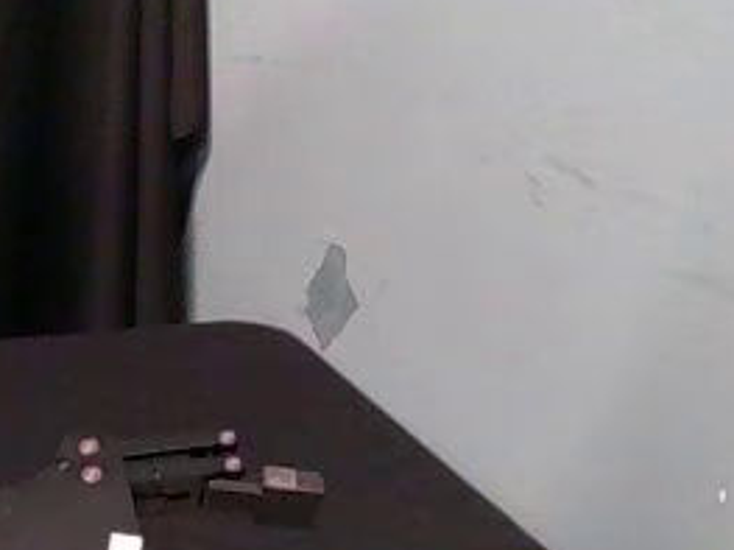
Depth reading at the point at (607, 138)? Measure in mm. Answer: 509
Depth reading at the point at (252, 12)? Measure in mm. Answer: 800
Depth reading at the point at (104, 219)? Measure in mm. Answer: 887
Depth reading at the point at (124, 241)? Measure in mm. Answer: 906
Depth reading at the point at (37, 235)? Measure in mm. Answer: 912
